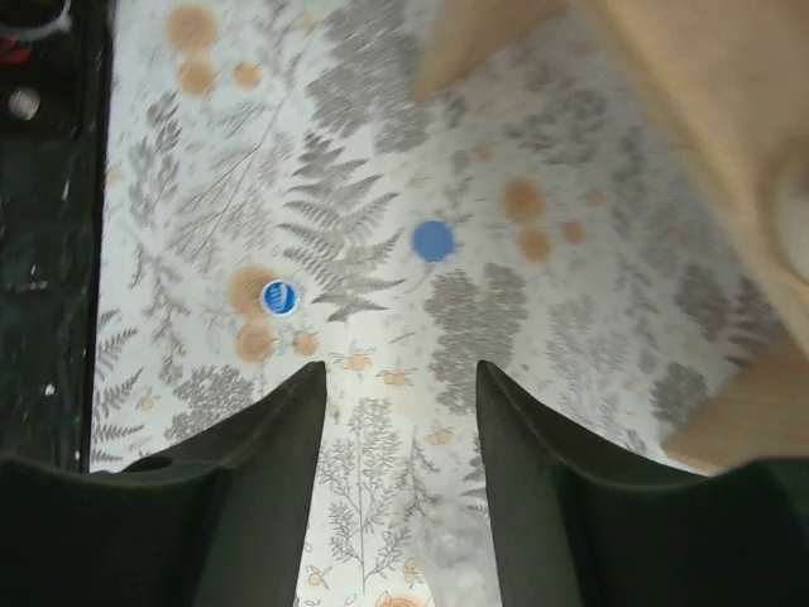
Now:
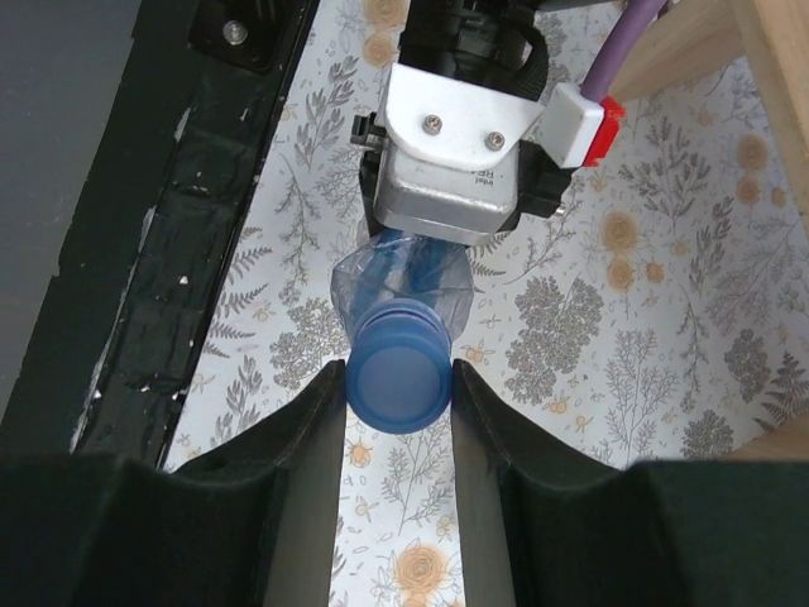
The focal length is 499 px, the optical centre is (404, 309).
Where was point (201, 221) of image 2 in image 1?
[50, 321]
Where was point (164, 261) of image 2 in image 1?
[22, 374]
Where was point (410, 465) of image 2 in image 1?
[355, 517]
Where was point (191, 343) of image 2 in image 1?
[77, 455]
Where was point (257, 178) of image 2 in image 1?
[99, 256]
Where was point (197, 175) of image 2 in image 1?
[32, 270]
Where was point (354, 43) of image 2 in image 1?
[166, 77]
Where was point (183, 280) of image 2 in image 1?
[49, 389]
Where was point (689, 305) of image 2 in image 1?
[621, 256]
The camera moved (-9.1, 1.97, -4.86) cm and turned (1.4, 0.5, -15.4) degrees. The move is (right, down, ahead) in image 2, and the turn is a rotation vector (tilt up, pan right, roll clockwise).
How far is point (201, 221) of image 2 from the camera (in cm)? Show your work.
Same point in image 1: (50, 321)
Lens distortion: small
Without the rotation = (50, 321) rotated by (-1.4, -0.5, 15.4) degrees = (52, 238)
Disparity in x = 52 - 201 = -149 px
Pixels from centre = 52 - 404 = -352 px
Depth = (focal length · move right - pixels from centre · move ahead) / disparity = (499 · (-9.1) - (-352) · (-4.86)) / (-149) = (-4540.9 - 1710.72) / (-149) = -6251.62 / (-149) = 42.0 cm
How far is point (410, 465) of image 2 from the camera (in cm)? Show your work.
Same point in image 1: (355, 517)
Lens distortion: small
Without the rotation = (355, 517) rotated by (-1.4, -0.5, 15.4) degrees = (294, 510)
Disparity in x = 294 - 410 = -116 px
Pixels from centre = 294 - 404 = -110 px
Depth = (focal length · move right - pixels from centre · move ahead) / disparity = (499 · (-9.1) - (-110) · (-4.86)) / (-116) = (-4540.9 - 534.6) / (-116) = -5075.5 / (-116) = 43.8 cm
